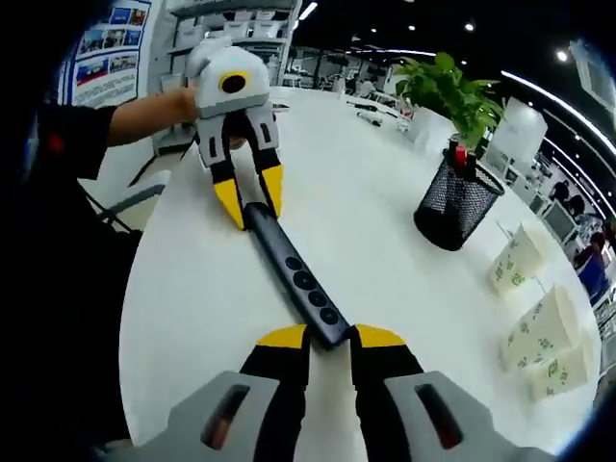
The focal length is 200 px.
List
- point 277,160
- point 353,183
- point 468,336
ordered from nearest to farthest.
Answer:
point 468,336 → point 277,160 → point 353,183

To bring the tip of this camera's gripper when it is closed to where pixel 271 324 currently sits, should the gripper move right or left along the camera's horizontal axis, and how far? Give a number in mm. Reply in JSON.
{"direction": "left", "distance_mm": 44}

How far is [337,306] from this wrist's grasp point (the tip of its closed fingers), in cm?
1.0

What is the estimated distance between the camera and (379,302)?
144 millimetres

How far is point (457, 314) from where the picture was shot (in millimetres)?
143

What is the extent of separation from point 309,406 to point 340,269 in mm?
106

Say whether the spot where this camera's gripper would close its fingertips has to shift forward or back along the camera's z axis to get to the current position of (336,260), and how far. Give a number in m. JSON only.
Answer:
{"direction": "forward", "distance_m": 0.040}

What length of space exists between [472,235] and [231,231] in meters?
0.314

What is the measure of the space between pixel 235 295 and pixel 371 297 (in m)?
0.099

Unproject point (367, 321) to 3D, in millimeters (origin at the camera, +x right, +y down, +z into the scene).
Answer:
(31, 61, 132)

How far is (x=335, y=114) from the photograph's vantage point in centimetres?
64.1

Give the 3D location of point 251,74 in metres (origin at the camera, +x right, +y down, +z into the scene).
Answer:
(-0.064, -0.145, 0.131)

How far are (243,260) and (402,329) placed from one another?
13.2cm

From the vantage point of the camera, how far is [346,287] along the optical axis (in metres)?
0.150

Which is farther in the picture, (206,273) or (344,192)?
(344,192)

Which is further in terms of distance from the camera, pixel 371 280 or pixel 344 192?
pixel 344 192

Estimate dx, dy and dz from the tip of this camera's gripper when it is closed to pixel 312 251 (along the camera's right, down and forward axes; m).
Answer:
(-0.020, -0.042, 0.042)

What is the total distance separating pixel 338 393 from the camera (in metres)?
0.093

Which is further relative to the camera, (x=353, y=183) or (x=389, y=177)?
(x=389, y=177)

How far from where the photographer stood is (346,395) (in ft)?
0.302

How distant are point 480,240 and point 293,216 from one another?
0.275 meters

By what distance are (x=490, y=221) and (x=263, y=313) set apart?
0.417m

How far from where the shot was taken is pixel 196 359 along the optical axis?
0.089m

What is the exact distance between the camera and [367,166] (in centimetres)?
32.5

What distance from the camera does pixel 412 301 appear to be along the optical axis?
14.9cm

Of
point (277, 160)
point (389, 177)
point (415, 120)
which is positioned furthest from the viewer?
point (415, 120)

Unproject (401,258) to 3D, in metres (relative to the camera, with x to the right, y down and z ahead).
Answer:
(0.075, 0.022, 0.182)
